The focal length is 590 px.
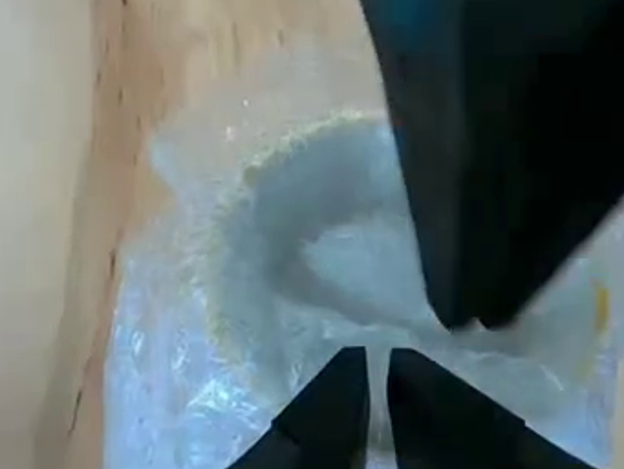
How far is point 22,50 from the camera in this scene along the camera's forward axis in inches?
13.06

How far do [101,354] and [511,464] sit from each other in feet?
0.647

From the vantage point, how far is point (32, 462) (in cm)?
20.4

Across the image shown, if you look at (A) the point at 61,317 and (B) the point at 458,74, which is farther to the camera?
(A) the point at 61,317

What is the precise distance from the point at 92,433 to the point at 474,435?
0.587 feet

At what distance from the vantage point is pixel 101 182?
0.280 m

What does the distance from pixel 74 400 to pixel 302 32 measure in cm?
24.1

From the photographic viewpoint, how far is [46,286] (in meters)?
0.246

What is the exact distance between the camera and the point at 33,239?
0.260 meters

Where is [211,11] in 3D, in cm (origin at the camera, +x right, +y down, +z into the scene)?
(-6.0, -13.2, 36.2)

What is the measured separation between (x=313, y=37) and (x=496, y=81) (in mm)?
298

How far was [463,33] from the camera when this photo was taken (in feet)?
0.219

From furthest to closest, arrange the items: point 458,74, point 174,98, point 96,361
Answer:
1. point 174,98
2. point 96,361
3. point 458,74

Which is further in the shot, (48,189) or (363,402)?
(48,189)

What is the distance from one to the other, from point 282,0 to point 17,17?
0.154m

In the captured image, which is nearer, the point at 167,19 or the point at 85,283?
the point at 85,283

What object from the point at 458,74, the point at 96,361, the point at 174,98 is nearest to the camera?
the point at 458,74

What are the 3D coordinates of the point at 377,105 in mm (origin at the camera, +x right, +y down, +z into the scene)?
(35, -68, 319)

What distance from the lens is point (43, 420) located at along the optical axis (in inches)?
8.38

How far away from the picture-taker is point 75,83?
318 millimetres

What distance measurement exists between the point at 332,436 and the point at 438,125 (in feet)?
0.135

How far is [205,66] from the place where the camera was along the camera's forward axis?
0.332m

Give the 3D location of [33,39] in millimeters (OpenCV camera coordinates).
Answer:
(-155, -108, 338)
